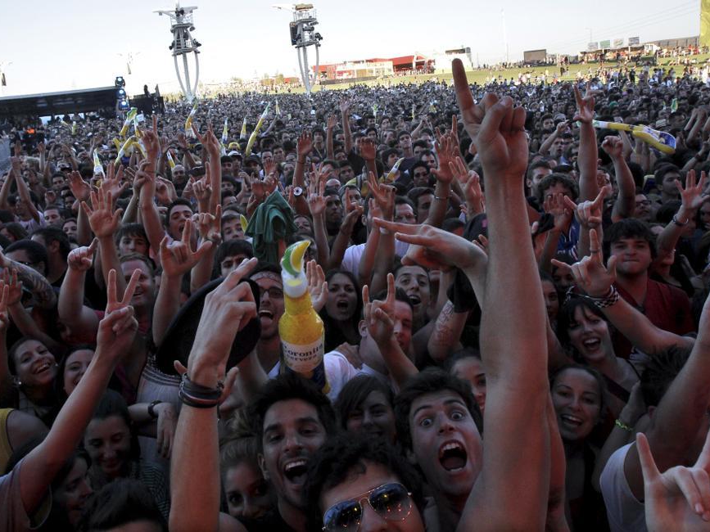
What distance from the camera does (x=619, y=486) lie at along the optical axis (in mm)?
1978

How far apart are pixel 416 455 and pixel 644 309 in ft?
6.51

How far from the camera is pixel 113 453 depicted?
245 cm

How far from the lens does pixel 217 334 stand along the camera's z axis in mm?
1693

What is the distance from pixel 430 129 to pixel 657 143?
8.26m

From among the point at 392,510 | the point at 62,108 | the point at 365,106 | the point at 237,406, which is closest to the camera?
the point at 392,510

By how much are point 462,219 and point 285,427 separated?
3501 millimetres

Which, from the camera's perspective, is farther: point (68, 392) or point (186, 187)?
point (186, 187)

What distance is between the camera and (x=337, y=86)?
63.8m

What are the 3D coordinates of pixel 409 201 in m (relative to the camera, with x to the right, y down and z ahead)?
(0.51, -0.61, 5.56)

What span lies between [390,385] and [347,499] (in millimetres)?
1180

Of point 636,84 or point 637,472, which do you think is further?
point 636,84

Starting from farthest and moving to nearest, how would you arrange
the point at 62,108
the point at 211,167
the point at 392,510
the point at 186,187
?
1. the point at 62,108
2. the point at 186,187
3. the point at 211,167
4. the point at 392,510

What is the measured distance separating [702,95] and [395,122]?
8.63 meters

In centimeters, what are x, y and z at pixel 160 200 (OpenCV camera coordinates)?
(-227, -77, 671)

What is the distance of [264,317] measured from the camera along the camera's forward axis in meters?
3.11

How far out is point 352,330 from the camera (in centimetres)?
380

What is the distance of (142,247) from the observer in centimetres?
466

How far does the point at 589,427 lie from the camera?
256cm

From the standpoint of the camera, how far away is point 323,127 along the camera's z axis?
59.3 feet

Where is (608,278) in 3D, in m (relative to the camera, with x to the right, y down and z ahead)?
(1.16, 0.06, 2.74)

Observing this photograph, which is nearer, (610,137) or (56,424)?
(56,424)

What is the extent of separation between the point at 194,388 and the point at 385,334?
3.93 feet
